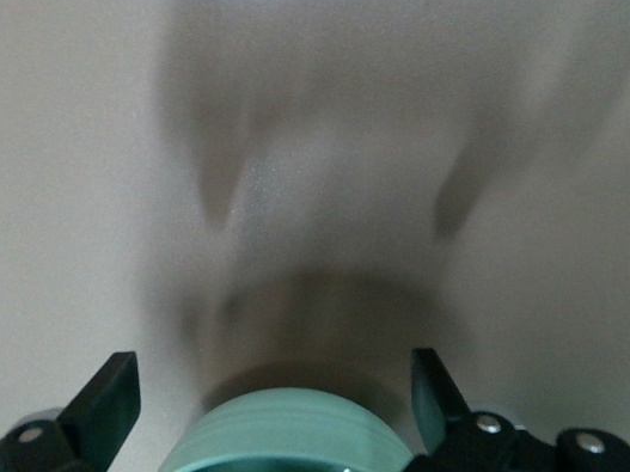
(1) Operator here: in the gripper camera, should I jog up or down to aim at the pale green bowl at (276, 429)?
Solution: down
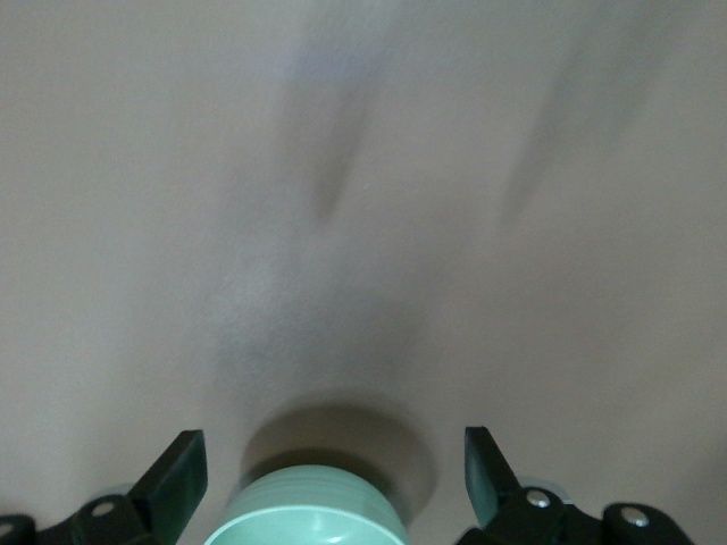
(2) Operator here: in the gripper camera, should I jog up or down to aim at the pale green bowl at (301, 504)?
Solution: down
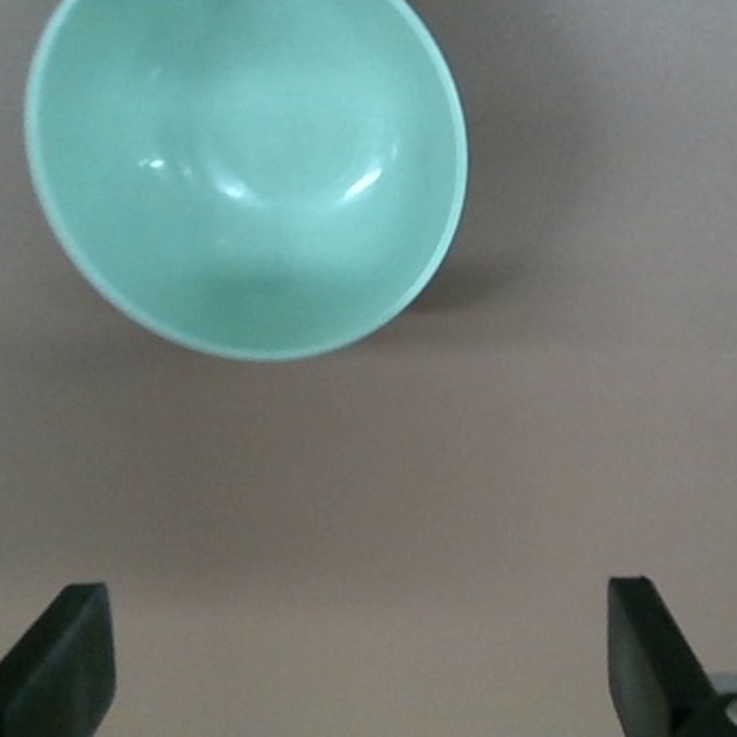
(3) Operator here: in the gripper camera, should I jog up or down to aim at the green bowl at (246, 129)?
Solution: up
